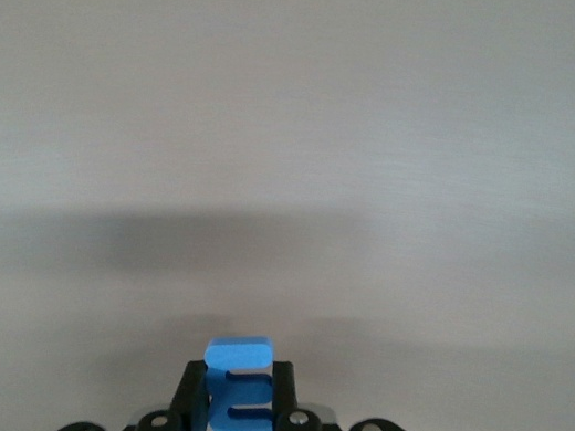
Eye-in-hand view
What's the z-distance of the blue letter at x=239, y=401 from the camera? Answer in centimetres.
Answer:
About 14.5 centimetres
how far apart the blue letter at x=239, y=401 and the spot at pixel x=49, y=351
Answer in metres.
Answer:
About 0.119 metres
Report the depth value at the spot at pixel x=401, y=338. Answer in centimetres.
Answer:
About 20.3 centimetres
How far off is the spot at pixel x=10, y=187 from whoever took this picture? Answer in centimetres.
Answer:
About 20.3 centimetres
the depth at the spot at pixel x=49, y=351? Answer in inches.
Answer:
About 8.1 inches
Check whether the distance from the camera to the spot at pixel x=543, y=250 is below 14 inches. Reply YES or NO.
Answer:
YES
